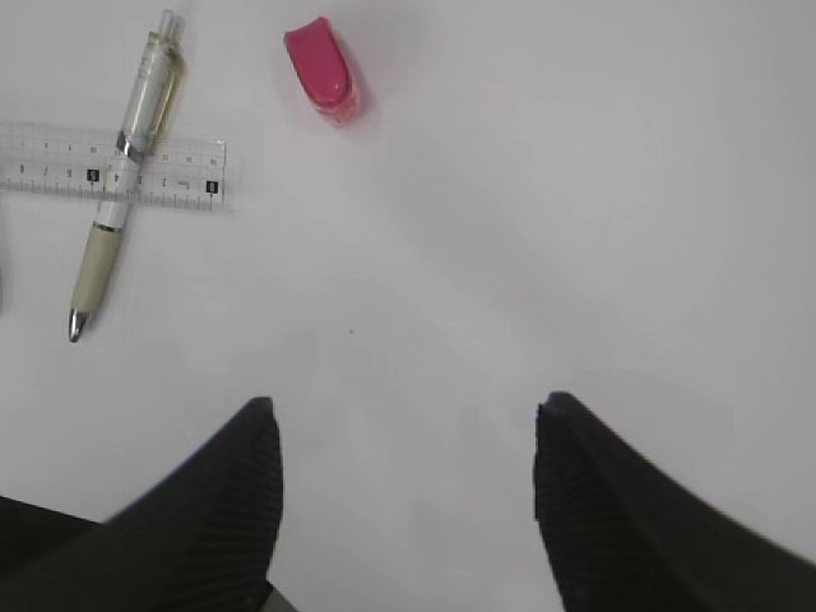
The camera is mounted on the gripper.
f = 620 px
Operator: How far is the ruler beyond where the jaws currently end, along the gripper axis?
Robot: 16.7 cm
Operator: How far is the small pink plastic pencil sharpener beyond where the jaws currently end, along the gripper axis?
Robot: 14.9 cm
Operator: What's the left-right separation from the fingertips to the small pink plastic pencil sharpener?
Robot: left: 2.8 cm
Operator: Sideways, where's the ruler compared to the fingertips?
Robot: left: 14.6 cm
